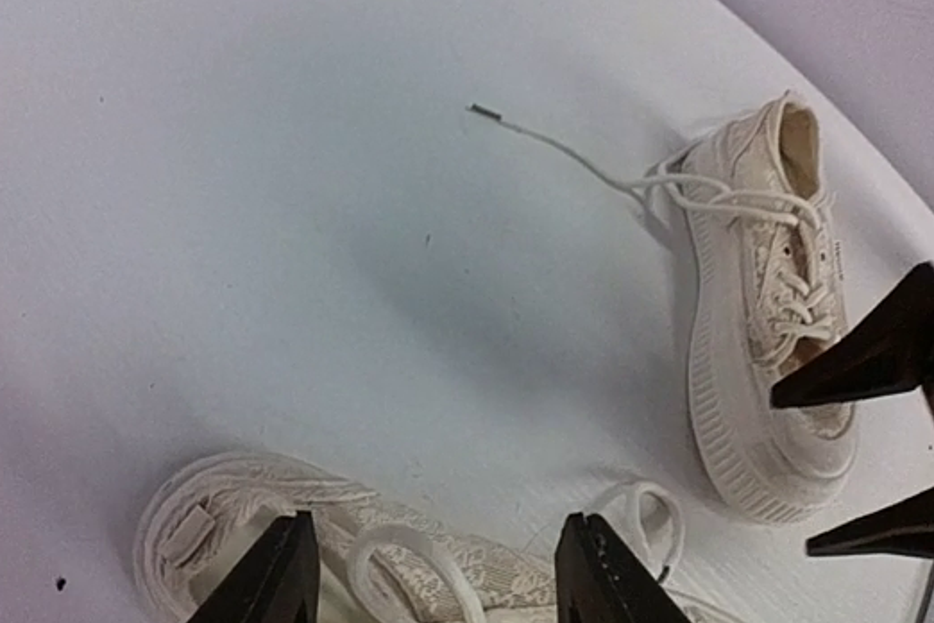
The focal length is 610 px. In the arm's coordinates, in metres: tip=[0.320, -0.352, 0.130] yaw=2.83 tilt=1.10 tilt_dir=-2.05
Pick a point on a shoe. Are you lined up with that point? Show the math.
Shoe: pixel (408, 589)
Where the gripper would land if it went straight down: (336, 576)
Gap right in the picture ≈ 0.010 m
Gap up in the picture ≈ -0.007 m
Picture right, in the arm's axes = (cos(yaw), sin(yaw)) = (cos(2.83), sin(2.83)) = (-0.952, 0.307)
Picture up, in the arm's axes = (-sin(yaw), cos(yaw)) = (-0.307, -0.952)
Move = gap right × picture right + gap up × picture up = 0.010 × (-0.952, 0.307) + (-0.007) × (-0.307, -0.952) = (-0.007, 0.010) m
Target = tip + move = (0.320, -0.352) + (-0.007, 0.010) = (0.313, -0.342) m
Length of the move = √((-0.007)² + 0.010²) = 0.012 m
Lined up (within 0.02 m)? 0.012 < 0.02, so yes
